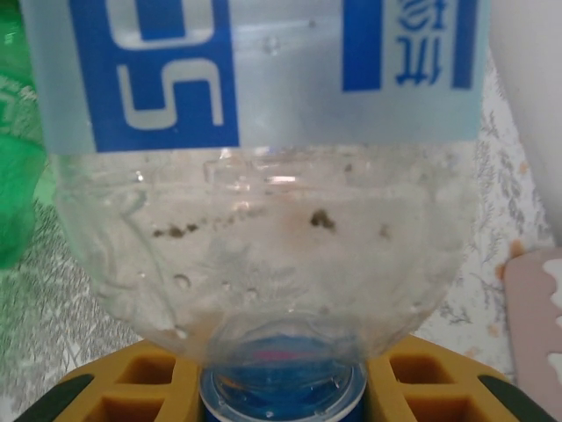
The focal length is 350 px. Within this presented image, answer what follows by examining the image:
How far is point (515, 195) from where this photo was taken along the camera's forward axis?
422 millimetres

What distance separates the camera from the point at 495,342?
0.40 metres

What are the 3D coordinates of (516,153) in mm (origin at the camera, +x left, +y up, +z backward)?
(-293, 71, -428)

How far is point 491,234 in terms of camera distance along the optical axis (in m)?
0.40

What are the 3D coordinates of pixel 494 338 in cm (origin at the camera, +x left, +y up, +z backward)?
(-24.5, -14.7, -39.4)

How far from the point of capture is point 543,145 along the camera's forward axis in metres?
0.46

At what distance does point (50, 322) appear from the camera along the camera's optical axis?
0.22 meters

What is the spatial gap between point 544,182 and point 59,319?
58.6 cm

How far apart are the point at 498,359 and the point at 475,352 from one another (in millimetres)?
41

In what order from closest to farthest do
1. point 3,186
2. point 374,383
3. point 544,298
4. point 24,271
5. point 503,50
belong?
point 374,383 < point 3,186 < point 24,271 < point 544,298 < point 503,50

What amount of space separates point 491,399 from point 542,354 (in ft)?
1.38

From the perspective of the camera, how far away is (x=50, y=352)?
216 mm

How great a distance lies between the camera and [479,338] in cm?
38.3

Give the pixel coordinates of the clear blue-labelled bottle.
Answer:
(262, 220)

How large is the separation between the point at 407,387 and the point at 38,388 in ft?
0.80

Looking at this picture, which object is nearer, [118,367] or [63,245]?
[118,367]

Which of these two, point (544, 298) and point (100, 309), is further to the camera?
point (544, 298)

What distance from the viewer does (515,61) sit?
0.45 metres
